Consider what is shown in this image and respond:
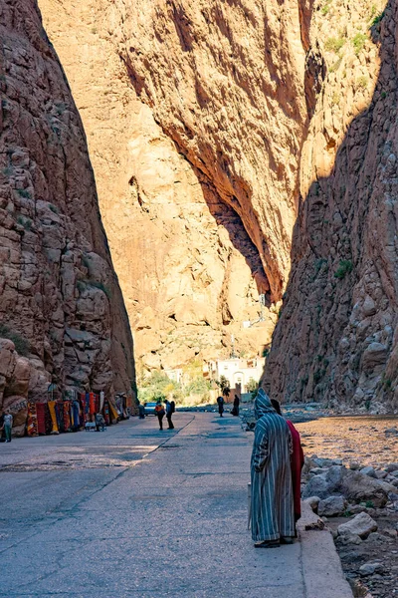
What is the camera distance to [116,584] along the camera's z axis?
515 centimetres

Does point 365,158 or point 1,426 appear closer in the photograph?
point 1,426

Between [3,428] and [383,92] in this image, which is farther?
[383,92]

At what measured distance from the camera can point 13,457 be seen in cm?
1634

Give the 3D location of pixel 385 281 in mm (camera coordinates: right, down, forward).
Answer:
(8377, -782, 33219)

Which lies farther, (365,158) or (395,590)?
(365,158)

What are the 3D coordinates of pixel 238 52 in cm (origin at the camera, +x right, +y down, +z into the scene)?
(369, -2313, 6950)

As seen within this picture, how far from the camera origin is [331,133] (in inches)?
1836

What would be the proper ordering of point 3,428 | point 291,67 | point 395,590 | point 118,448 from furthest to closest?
point 291,67 → point 3,428 → point 118,448 → point 395,590

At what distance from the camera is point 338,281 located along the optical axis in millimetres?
41625

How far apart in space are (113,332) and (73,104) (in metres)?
15.6

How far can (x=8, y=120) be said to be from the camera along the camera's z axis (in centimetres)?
3931

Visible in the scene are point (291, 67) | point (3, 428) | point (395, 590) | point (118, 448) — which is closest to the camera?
point (395, 590)

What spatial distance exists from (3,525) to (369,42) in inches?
1633

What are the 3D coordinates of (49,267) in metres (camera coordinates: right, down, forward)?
(-7.78, -1.63, 38.44)

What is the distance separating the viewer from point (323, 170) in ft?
157

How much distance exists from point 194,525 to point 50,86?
43.6 meters

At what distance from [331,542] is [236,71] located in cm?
6877

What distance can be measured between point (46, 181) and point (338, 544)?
38224 mm

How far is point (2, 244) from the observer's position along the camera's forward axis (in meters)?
33.6

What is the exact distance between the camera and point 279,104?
65125 mm

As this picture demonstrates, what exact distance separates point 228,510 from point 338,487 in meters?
1.66

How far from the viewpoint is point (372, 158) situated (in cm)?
3894
